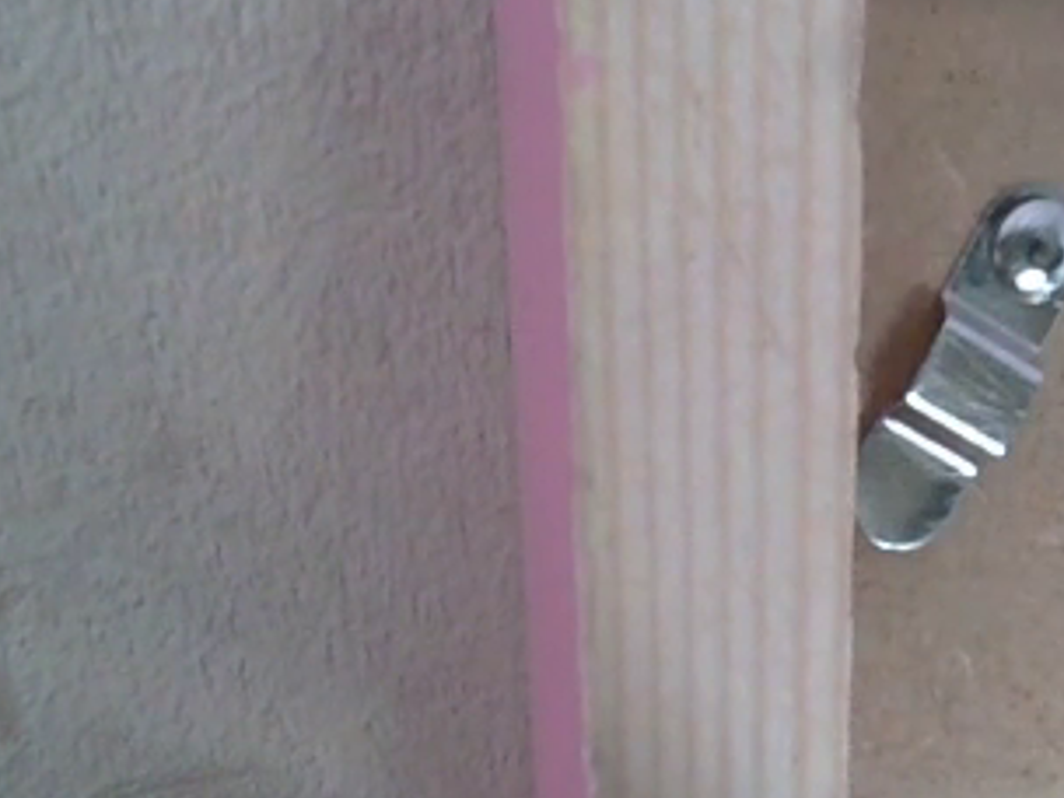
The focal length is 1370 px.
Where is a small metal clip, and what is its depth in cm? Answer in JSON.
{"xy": [1016, 271], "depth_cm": 8.3}
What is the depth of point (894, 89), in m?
0.078
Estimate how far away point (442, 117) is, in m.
0.080
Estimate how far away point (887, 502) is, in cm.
8.6
